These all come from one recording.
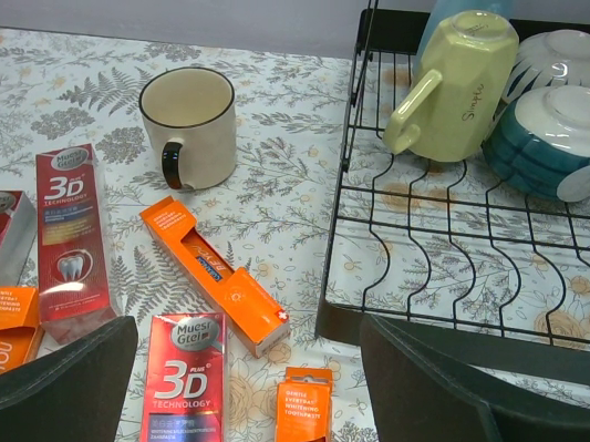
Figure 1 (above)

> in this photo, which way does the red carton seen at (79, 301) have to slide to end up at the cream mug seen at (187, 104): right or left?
right
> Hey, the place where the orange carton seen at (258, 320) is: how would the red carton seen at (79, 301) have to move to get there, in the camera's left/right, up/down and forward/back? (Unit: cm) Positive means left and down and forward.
(-14.0, 1.4, -0.8)
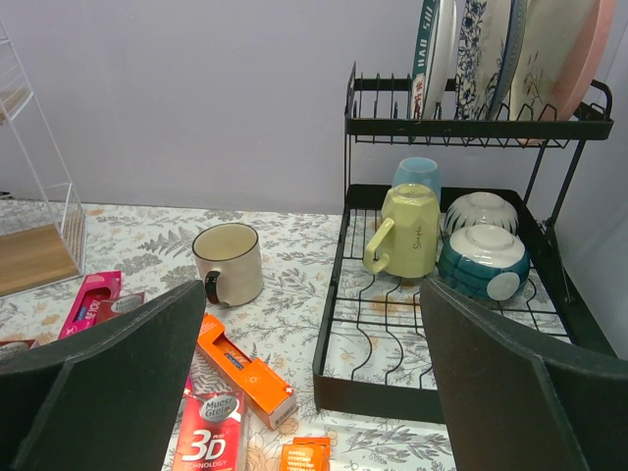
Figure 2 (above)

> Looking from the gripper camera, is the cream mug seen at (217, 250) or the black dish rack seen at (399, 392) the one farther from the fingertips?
cream mug
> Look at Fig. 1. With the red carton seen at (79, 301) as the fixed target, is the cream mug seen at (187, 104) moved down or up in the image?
down
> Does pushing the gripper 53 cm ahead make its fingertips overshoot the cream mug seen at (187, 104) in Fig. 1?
yep
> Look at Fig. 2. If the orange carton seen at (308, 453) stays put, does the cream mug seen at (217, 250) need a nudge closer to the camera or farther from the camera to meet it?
closer
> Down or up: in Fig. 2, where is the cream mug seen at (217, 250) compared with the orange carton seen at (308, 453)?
up
